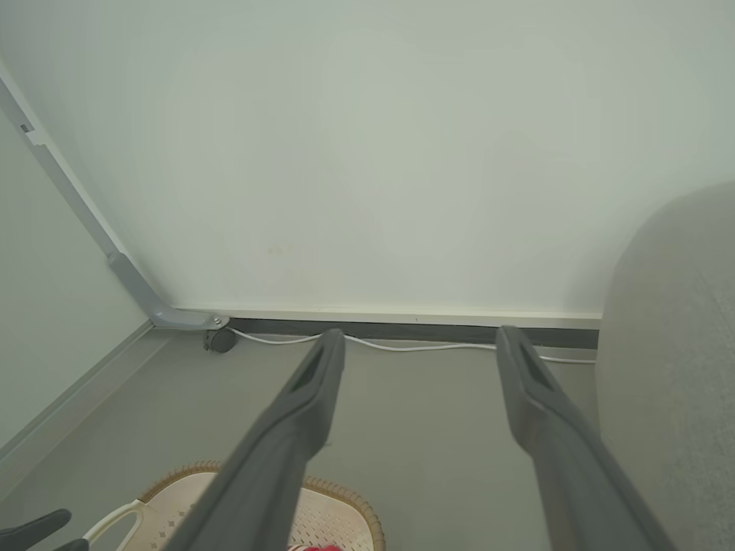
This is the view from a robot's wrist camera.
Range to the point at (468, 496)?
The point at (468, 496) sits about 0.469 m away.
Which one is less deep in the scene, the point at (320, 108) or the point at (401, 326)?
The point at (320, 108) is in front.
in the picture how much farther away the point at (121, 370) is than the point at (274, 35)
It's 0.377 m deeper.
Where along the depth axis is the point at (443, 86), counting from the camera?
The point at (443, 86) sits about 0.487 m away.
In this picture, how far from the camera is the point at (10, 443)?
It's roughly 0.712 m from the lens.
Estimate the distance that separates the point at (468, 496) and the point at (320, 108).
~0.576 m
